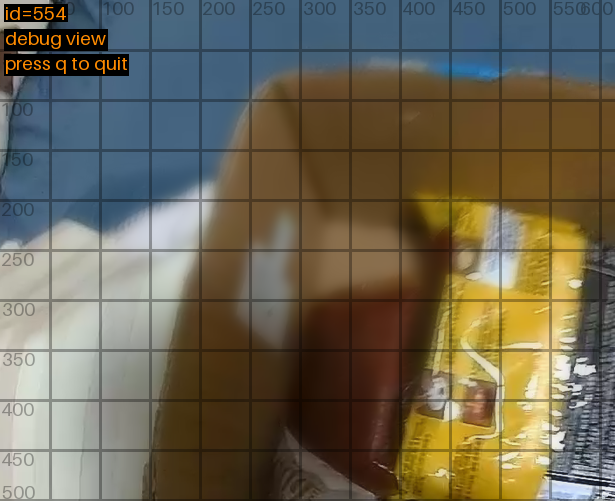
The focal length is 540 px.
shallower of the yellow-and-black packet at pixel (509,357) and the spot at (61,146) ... the yellow-and-black packet at pixel (509,357)
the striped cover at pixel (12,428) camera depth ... 9 inches
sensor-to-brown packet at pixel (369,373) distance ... 8 inches
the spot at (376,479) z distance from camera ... 7 inches
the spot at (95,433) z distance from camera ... 9 inches
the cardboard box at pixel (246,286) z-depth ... 8 inches
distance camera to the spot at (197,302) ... 6 inches
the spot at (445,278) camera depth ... 8 inches
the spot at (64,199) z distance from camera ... 29 inches
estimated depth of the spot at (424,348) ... 8 inches
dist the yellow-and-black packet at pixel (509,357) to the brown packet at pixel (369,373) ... 2 inches
